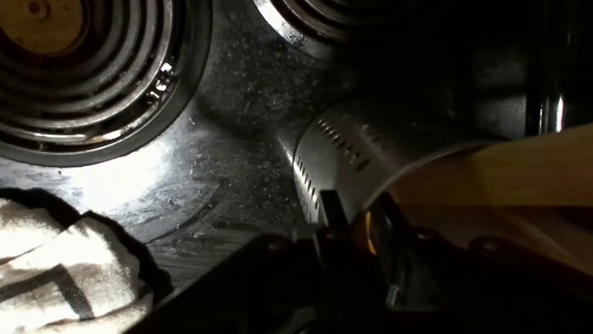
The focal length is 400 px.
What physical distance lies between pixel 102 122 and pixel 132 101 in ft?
0.09

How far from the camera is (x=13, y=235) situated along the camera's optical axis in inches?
11.11

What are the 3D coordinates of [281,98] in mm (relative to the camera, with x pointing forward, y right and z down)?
(319, -12, -55)

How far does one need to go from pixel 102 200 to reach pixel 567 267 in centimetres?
31.3

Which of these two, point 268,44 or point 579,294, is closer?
point 579,294

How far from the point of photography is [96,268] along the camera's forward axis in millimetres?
303

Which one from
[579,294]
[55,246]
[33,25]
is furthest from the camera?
[55,246]

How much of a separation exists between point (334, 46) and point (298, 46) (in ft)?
0.09

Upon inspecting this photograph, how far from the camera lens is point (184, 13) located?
289 mm

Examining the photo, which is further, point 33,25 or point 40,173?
point 40,173

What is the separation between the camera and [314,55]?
0.31 m

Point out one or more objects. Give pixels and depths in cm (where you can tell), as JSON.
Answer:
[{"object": "utensil holder", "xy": [337, 169]}, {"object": "crumpled white towel", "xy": [92, 271], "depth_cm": 30.0}, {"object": "coil burner", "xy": [42, 74], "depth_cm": 28.4}, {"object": "pale wooden handle", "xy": [544, 173]}]

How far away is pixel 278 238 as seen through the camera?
123 mm

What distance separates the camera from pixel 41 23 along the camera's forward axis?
273mm

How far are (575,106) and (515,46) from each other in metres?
0.08

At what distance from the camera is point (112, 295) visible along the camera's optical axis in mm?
297

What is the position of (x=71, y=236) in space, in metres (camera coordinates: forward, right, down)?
(0.301, -0.173, 0.054)

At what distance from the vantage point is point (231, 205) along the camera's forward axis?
1.106 ft
